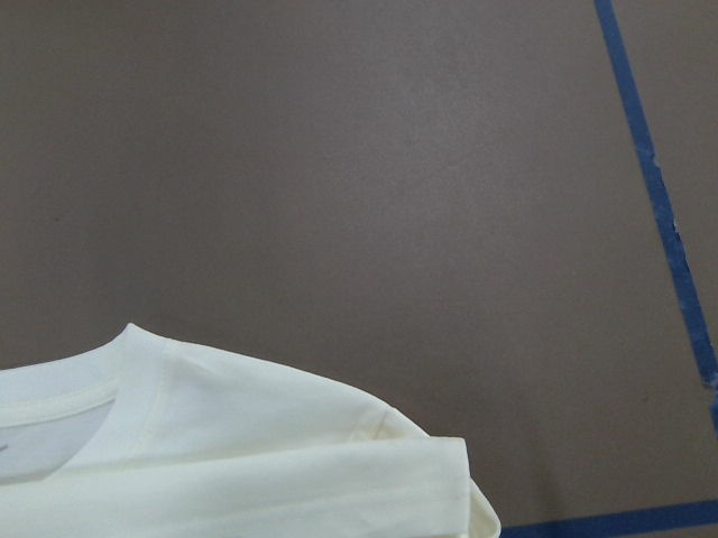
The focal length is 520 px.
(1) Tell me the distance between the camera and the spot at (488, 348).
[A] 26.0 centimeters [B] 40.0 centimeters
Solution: A
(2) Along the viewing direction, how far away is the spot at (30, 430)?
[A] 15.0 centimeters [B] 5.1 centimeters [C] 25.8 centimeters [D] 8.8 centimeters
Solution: C
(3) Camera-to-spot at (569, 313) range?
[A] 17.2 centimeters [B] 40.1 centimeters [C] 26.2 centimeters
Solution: C
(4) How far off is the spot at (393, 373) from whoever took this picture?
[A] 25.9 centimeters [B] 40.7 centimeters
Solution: A
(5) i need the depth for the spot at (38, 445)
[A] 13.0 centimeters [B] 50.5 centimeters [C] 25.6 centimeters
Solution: C
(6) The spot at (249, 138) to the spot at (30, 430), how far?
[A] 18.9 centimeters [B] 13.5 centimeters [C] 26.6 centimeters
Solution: A
